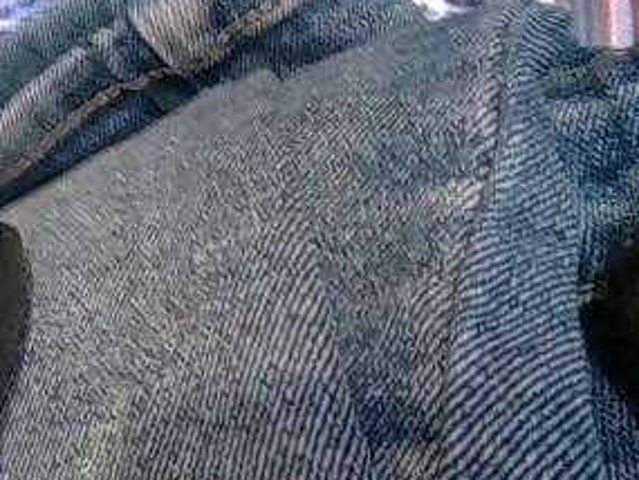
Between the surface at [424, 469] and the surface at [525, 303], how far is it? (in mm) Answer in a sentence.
It comes to 20 mm.
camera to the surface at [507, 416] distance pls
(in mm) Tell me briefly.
84 mm or so.
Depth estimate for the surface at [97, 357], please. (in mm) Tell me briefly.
Looks like 97 mm.
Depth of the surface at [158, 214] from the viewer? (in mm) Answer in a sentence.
It's 112 mm away.
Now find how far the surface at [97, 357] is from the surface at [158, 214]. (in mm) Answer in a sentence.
It comes to 22 mm.
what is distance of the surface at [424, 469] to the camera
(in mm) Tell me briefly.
Roughly 81 mm.
